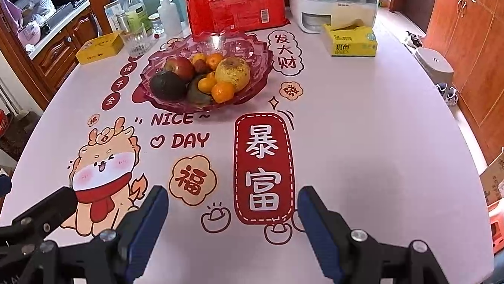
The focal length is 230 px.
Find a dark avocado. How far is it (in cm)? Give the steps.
Location: (166, 86)
Endpoints: (149, 85), (186, 85)
Apparent size = 186 - 149 = 37 px
True size ≈ 6.8 cm
Depth = focal length · true size / apparent size = 230 · 6.8 / 37 = 42.3 cm
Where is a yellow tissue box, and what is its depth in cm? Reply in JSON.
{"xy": [349, 42], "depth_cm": 47.6}
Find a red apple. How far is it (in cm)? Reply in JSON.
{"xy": [180, 66], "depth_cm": 44.0}
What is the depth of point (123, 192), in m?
0.357
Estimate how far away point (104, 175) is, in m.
0.381
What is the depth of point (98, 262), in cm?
5.8
